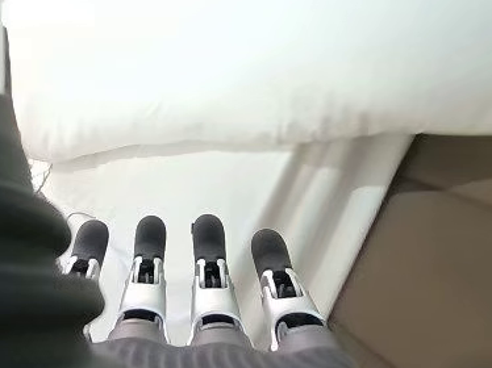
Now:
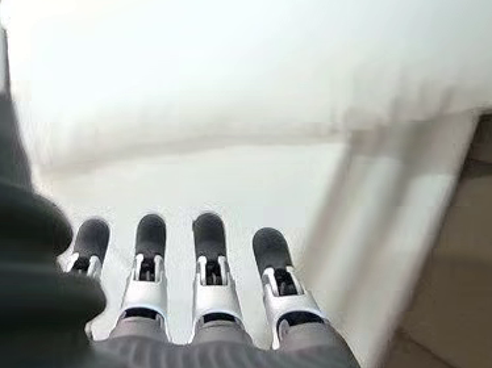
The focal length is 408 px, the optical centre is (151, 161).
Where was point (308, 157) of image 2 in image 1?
[261, 163]
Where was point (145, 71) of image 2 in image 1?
[137, 81]
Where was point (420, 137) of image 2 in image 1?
[358, 153]
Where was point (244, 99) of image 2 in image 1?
[212, 111]
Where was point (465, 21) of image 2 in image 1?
[379, 58]
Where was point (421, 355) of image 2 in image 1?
[347, 341]
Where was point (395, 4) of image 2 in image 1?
[328, 40]
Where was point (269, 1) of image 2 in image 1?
[236, 30]
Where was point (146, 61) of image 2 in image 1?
[139, 72]
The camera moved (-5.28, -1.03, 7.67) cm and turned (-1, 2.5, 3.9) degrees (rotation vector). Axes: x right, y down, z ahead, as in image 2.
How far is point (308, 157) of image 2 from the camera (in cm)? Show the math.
In image 1: (261, 163)
Lens distortion: small
With the camera's turn undone = (261, 163) rotated by (1, -2.5, -3.9) degrees = (242, 149)
Parallax in x = 242 - 308 = -66 px
Pixels from centre = 242 - 151 = 91 px
Depth = (focal length × move right - pixels from centre × move ahead) / parallax = (408 × (-5.28) - 91 × 7.67) / (-66) = (-2154.24 - 697.97) / (-66) = -2852.21 / (-66) = 43.2 cm
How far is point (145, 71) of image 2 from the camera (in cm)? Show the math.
In image 1: (137, 81)
Lens distortion: small
With the camera's turn undone = (137, 81) rotated by (1, -2.5, -3.9) degrees = (113, 75)
Parallax in x = 113 - 145 = -32 px
Pixels from centre = 113 - 151 = -38 px
Depth = (focal length × move right - pixels from centre × move ahead) / parallax = (408 × (-5.28) - (-38) × 7.67) / (-32) = (-2154.24 - (-291.46)) / (-32) = -1862.78 / (-32) = 58.2 cm
